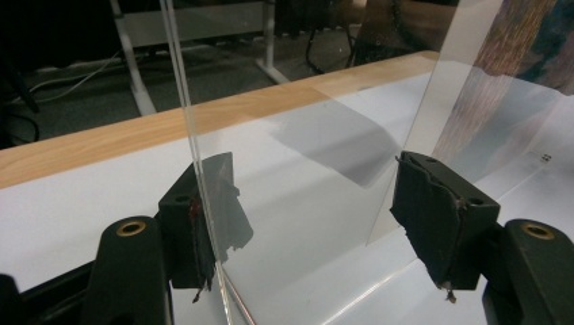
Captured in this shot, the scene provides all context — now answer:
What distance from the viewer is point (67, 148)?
0.980 feet

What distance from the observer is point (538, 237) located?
0.062 metres

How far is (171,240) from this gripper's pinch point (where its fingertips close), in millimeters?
57

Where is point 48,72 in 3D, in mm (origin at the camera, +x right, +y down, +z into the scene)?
(-1349, -510, 1644)

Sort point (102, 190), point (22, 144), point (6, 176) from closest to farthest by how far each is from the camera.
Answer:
point (102, 190), point (6, 176), point (22, 144)

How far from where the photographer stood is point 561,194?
0.870 feet

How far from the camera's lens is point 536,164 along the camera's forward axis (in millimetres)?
296

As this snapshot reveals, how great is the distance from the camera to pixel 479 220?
0.232 ft

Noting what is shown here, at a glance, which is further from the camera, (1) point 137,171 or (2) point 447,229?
(1) point 137,171

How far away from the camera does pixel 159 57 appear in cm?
190.0

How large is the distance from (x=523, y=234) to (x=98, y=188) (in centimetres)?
26.8

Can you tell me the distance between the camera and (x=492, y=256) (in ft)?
0.228

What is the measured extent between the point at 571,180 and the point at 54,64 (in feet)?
7.111

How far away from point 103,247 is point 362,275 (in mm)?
166

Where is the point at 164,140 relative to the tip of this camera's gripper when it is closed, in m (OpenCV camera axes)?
(-0.144, -0.027, 0.209)

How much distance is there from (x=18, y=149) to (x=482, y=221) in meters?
0.385

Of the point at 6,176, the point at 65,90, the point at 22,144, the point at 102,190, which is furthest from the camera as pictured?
the point at 65,90

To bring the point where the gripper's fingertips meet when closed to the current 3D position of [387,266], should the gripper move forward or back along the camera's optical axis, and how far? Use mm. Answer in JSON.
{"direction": "forward", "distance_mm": 87}

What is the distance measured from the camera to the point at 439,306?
7.14 inches

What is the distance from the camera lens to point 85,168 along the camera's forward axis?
253mm

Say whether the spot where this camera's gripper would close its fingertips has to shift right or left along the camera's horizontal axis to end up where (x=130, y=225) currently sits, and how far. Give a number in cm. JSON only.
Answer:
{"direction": "left", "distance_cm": 4.7}

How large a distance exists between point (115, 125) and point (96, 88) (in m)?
1.528

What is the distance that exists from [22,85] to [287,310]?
1578 millimetres

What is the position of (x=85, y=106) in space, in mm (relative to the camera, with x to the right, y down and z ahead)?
(-993, -279, 1439)

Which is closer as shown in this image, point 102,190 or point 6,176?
point 102,190

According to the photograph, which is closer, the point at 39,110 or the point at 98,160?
the point at 98,160

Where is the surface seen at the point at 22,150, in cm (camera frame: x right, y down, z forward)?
(-26.4, -1.2, 29.0)
